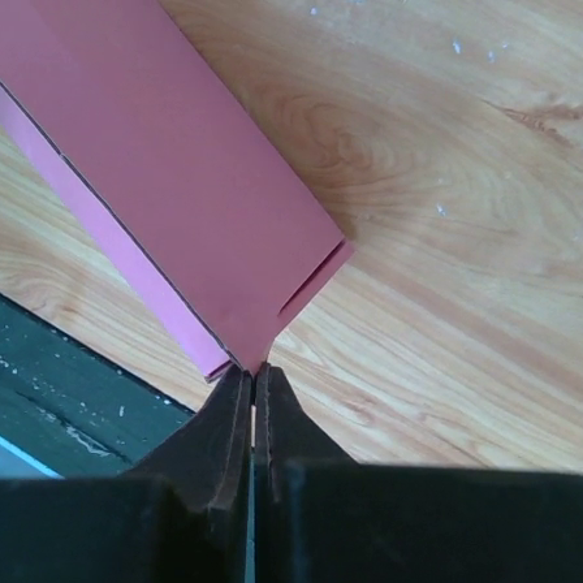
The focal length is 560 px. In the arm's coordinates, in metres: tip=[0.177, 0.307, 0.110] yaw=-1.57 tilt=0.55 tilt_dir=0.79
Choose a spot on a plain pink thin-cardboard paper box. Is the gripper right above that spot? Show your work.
Plain pink thin-cardboard paper box: pixel (155, 159)
Going straight down, the gripper lands at: (334, 249)
Gap right in the picture ≈ -0.027 m
Gap up in the picture ≈ 0.052 m
Picture right, in the arm's axes = (cos(yaw), sin(yaw)) = (cos(-1.57), sin(-1.57)) = (0.001, -1.000)
Picture up, in the arm's axes = (-sin(yaw), cos(yaw)) = (1.000, 0.001)
Move = gap right × picture right + gap up × picture up = -0.027 × (0.001, -1.000) + 0.052 × (1.000, 0.001) = (0.052, 0.027) m
New position = tip + move = (0.177, 0.307) + (0.052, 0.027) = (0.229, 0.334) m
Distance to move = √(0.052² + 0.027²) = 0.059 m
Lined up (within 0.02 m)? 0.059 ≥ 0.02, so no
